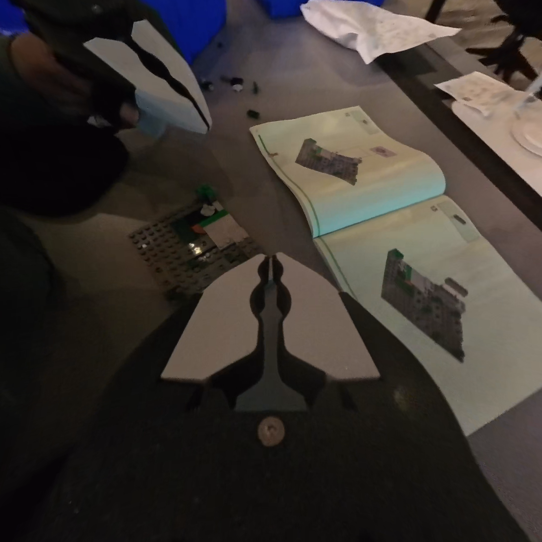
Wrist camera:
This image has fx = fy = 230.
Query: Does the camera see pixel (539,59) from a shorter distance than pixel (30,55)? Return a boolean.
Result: false
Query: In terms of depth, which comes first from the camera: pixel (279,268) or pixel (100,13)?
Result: Looks like pixel (279,268).
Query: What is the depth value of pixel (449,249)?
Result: That's 9.4 inches.
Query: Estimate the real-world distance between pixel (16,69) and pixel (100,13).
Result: They're about 4.2 inches apart.
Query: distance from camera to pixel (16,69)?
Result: About 8.0 inches.
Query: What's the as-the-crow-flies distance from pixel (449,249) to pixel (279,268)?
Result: The distance is about 8.8 inches.
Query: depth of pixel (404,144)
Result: Looks like 11.6 inches.
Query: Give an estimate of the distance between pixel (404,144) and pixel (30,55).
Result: I get 15.4 inches.
